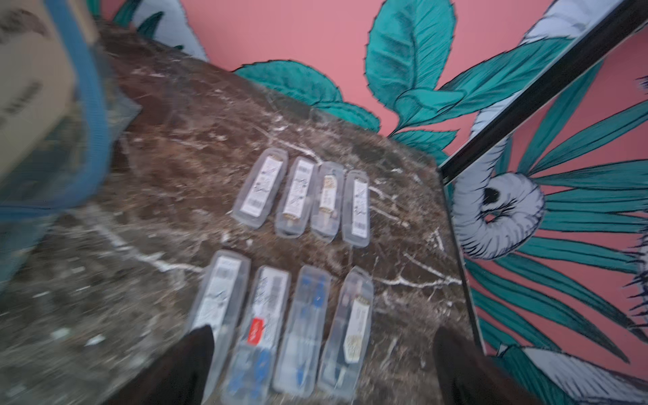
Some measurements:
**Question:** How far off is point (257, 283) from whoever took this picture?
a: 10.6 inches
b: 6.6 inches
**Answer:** a

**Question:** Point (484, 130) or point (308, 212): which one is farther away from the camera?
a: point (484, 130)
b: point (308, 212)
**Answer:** a

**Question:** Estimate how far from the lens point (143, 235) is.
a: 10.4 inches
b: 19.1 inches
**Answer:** a

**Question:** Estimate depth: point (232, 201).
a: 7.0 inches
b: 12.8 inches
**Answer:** b

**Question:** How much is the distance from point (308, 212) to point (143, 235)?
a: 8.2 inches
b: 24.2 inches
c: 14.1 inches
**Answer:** a

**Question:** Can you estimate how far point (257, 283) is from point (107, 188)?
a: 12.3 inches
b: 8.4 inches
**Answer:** b

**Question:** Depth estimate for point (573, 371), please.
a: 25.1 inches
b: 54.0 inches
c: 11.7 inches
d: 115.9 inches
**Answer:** c

